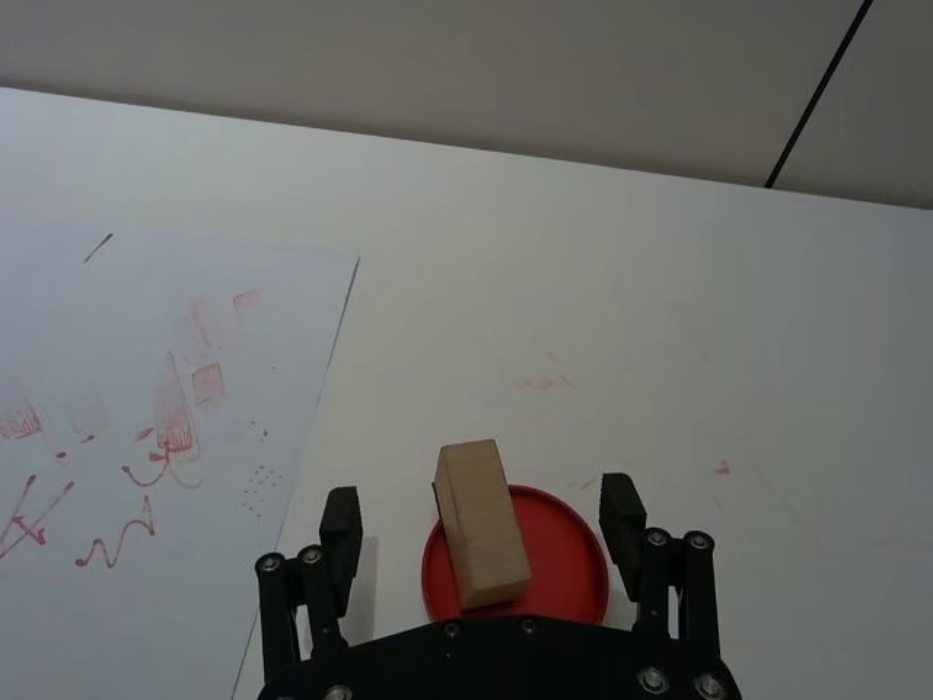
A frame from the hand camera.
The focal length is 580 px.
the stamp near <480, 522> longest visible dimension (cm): 5.5
